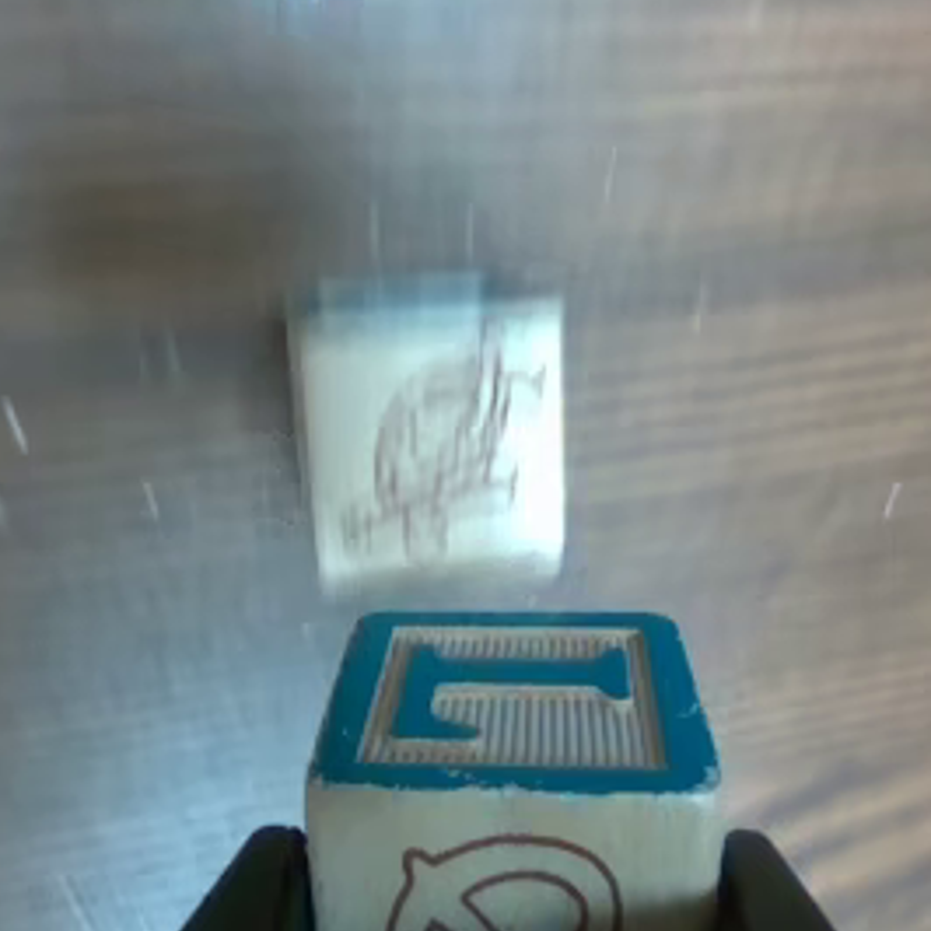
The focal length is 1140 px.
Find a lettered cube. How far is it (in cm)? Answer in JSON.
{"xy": [512, 789], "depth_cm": 8.1}
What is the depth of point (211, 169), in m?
0.14
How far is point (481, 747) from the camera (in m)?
0.09
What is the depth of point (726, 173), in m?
0.16
